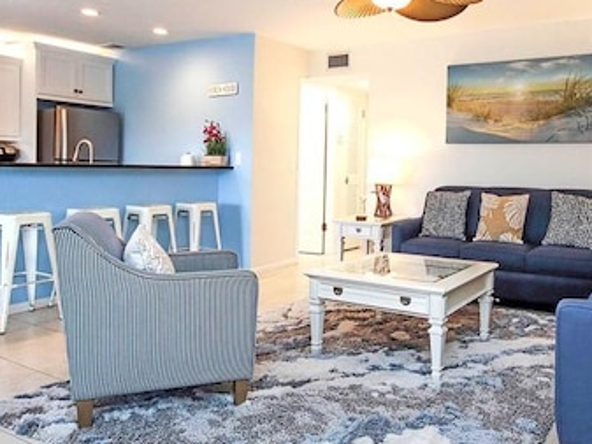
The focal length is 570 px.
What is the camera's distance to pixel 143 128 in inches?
275

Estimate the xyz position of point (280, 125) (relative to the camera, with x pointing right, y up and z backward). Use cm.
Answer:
(-14, 102, -623)

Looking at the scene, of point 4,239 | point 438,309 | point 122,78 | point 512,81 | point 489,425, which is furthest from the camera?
point 122,78

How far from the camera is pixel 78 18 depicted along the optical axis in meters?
5.78

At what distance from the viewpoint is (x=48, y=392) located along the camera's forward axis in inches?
113

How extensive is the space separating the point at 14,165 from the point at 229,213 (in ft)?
6.95

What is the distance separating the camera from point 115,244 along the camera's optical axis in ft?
8.91

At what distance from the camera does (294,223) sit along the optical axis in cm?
650

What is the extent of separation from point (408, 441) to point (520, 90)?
3842 mm

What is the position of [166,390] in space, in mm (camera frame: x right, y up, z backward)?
(-586, -787, -2738)

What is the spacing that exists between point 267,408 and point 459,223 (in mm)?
2893

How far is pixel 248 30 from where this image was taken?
580cm

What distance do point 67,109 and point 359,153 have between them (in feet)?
11.5

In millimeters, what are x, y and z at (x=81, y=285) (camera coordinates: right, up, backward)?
(-805, -249, -2349)

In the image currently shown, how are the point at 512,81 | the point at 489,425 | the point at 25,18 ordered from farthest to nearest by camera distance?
the point at 25,18
the point at 512,81
the point at 489,425

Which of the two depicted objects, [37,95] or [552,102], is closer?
[552,102]

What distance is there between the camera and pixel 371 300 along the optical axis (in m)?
2.97

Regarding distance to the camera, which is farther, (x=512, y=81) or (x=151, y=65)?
(x=151, y=65)

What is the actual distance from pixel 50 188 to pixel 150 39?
2539 mm

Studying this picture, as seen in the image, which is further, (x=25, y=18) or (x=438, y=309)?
(x=25, y=18)

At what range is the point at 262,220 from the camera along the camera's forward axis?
606 cm

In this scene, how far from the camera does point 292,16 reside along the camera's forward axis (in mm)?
5171

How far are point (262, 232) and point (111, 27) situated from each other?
2463mm
